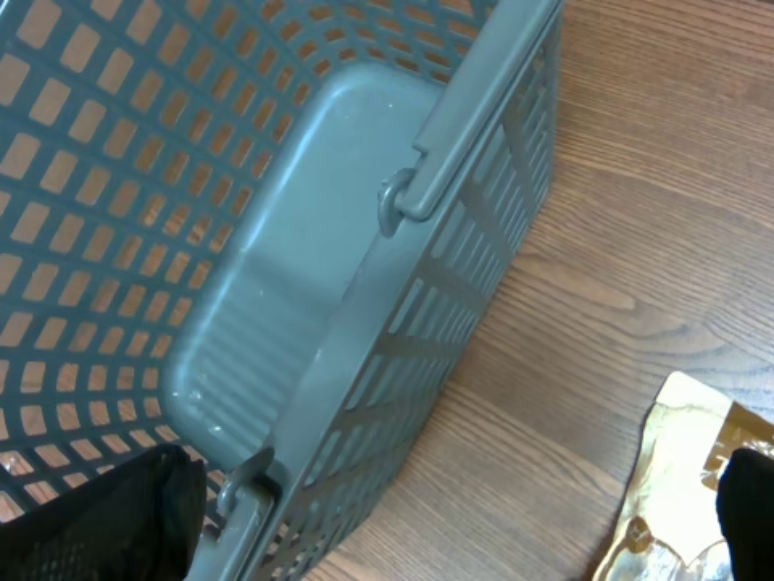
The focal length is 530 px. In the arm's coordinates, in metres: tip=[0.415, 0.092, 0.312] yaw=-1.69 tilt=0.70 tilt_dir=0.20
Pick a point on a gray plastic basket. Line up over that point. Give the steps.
Gray plastic basket: at (239, 179)
Where the gripper would land: (554, 418)
Error right in the image ≈ -0.249 m
Error up in the image ≈ 0.192 m
Image right, in the arm's axes = (cos(yaw), sin(yaw)) = (cos(-1.69), sin(-1.69)) = (-0.119, -0.993)
Image up, in the arm's axes = (-sin(yaw), cos(yaw)) = (0.993, -0.119)
Move = error right · image right + error up · image up = -0.249 · (-0.119, -0.993) + 0.192 · (0.993, -0.119) = (0.220, 0.224) m
Target = tip + move = (0.415, 0.092) + (0.220, 0.224) = (0.635, 0.316) m
Distance to move = √(0.220² + 0.224²) = 0.314 m
Lined up before moving (within 0.02 m)? 0.314 ≥ 0.02, so no
